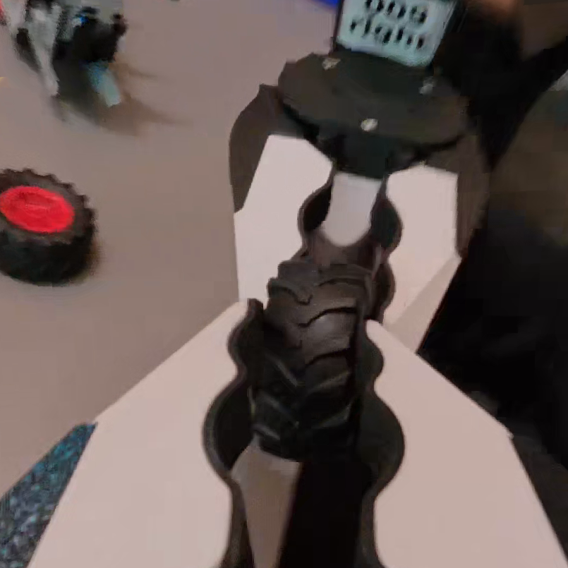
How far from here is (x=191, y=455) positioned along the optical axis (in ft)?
0.29

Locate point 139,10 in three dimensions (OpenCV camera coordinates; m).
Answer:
(-0.122, -0.224, 0.537)

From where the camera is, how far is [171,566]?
6.7 centimetres

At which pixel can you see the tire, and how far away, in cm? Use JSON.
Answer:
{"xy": [307, 360], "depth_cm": 13.1}

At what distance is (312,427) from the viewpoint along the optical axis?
132mm

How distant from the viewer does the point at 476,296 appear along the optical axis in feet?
1.21

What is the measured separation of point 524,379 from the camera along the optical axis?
14.56 inches

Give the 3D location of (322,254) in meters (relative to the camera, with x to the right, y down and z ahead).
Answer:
(0.016, -0.009, 0.238)

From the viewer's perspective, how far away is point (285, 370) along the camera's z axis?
0.435 feet

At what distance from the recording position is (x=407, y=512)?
0.07m

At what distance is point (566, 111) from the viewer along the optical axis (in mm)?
4266

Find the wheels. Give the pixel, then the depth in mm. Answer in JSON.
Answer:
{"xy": [32, 226], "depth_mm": 278}
